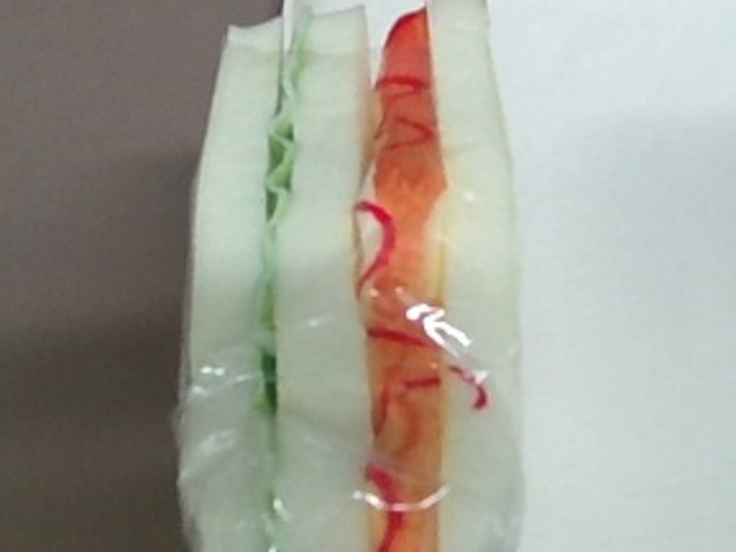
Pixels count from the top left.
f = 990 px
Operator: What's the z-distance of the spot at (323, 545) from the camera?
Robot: 10.7 cm
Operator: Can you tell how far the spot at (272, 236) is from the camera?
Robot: 12.0 cm
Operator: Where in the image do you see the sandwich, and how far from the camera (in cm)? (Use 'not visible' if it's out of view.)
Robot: (346, 382), 11.2 cm
